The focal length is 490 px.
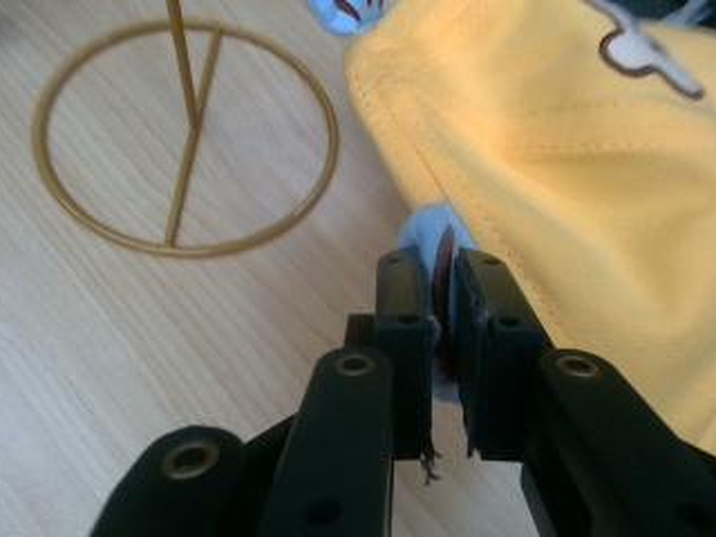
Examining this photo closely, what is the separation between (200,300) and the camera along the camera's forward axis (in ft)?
0.807

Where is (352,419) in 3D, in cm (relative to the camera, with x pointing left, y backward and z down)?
(0.1, -6.1, 1.9)

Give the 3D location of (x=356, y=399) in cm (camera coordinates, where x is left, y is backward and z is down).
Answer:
(0.0, -6.5, 1.7)

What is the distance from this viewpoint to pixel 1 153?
0.848ft

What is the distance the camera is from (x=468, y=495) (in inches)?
9.08

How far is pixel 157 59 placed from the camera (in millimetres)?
298

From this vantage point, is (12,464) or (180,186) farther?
(180,186)

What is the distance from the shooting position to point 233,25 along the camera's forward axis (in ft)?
1.036

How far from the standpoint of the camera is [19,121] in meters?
0.267

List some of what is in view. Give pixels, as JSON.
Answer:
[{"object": "cap", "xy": [629, 211]}]

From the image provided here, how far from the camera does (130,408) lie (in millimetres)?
223

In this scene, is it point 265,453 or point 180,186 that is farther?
point 180,186

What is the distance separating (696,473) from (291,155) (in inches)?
10.35

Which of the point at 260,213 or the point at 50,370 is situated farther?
the point at 260,213

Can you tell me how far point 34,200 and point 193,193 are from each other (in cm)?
7.5

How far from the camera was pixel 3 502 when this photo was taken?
20.3 centimetres

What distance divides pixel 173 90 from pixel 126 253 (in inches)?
4.18

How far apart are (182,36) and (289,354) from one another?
15.6 centimetres
